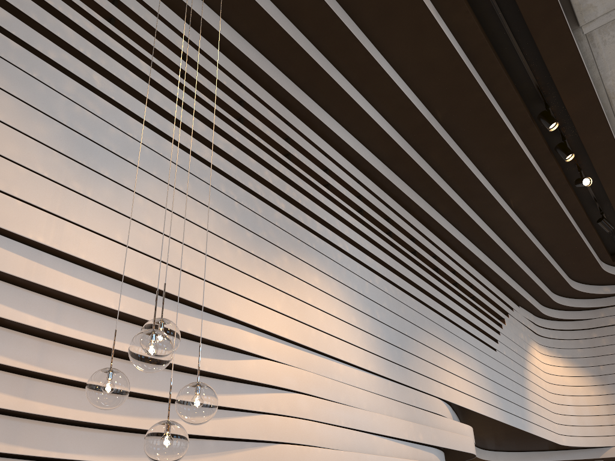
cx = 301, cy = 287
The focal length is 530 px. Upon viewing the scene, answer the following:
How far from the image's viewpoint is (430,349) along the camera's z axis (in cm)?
576

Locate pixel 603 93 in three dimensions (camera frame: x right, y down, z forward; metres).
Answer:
(3.48, -2.24, 6.11)

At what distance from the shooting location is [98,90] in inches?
121

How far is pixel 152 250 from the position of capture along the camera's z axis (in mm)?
3037

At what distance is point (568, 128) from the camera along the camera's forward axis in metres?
6.55

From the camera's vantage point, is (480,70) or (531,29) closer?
(531,29)

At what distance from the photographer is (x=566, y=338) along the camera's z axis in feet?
33.0

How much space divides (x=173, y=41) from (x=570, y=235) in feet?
22.5

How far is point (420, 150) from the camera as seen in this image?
6109mm

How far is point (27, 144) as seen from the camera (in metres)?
2.60

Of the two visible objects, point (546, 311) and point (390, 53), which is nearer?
point (390, 53)

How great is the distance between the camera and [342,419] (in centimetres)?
404

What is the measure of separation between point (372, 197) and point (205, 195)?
2701 millimetres

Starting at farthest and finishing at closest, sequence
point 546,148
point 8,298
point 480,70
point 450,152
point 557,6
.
1. point 546,148
2. point 450,152
3. point 480,70
4. point 557,6
5. point 8,298

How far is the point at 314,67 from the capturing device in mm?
4759

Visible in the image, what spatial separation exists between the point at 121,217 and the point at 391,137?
3548mm

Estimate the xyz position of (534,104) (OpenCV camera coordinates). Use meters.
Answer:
(2.71, -2.13, 6.16)

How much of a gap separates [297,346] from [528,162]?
4437 millimetres

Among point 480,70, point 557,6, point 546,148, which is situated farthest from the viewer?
point 546,148

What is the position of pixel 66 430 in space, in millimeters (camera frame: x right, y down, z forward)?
(-1222, 745, 2760)

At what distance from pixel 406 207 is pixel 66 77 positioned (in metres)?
4.44

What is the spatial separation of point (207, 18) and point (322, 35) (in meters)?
1.08
